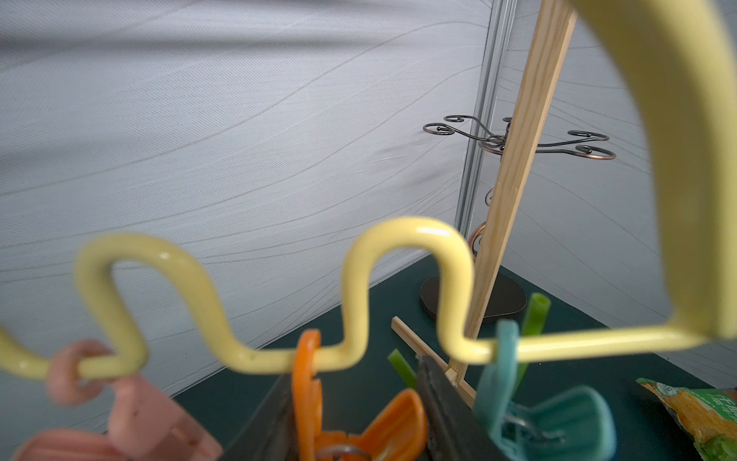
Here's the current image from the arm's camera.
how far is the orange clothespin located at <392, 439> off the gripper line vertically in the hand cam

1 millimetre down

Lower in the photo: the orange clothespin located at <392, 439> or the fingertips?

the orange clothespin located at <392, 439>

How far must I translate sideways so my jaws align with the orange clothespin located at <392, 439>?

8 millimetres to the right

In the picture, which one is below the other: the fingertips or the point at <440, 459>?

the point at <440, 459>

